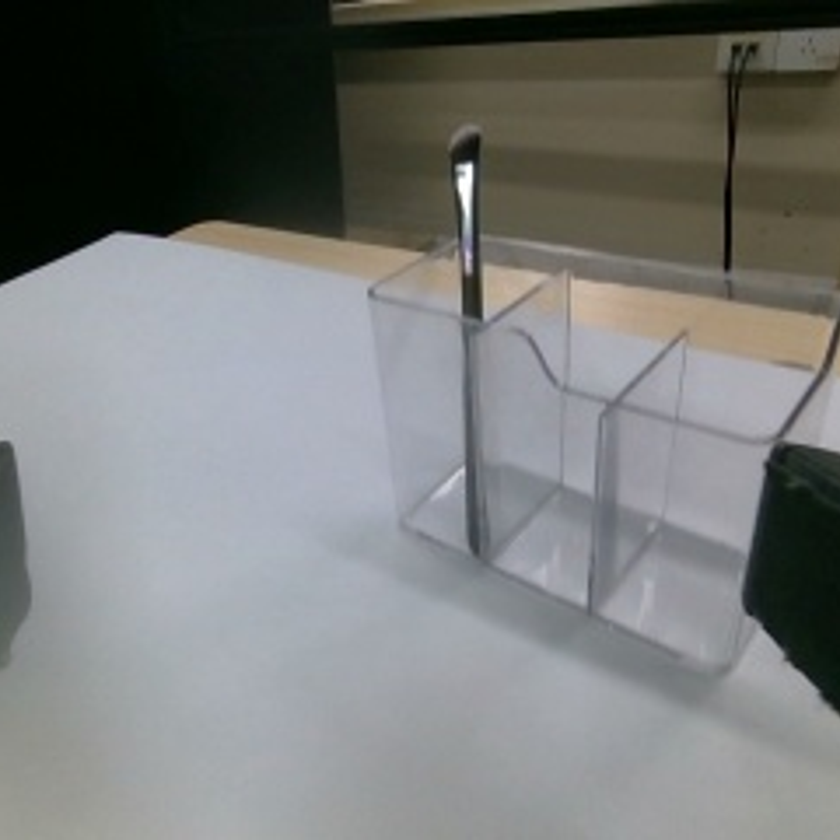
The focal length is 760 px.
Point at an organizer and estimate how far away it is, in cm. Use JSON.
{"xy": [698, 330], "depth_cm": 23.6}
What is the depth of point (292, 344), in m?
0.450
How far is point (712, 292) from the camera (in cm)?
22.8
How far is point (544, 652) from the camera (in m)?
0.242
